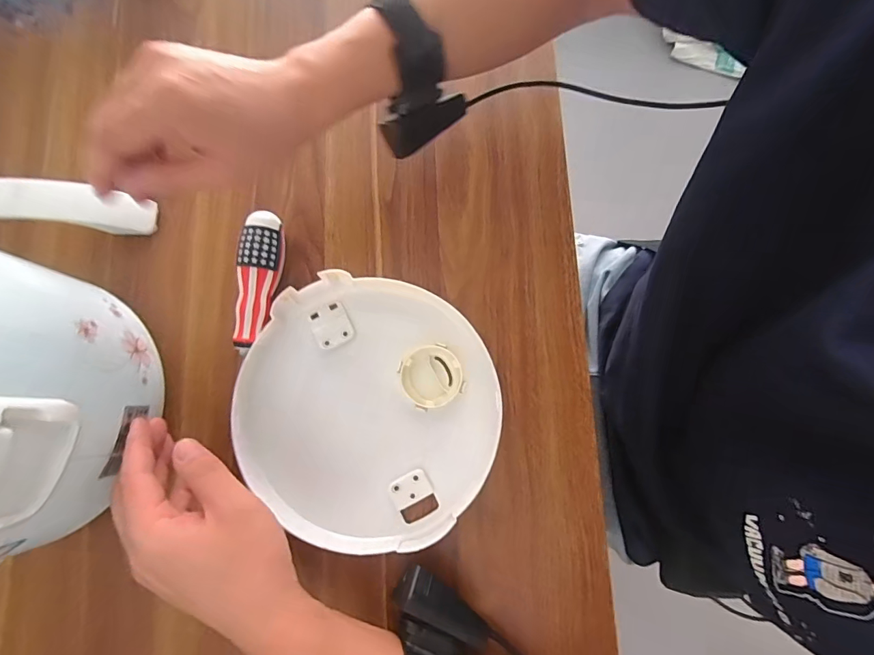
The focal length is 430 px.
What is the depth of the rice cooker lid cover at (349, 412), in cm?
34.4
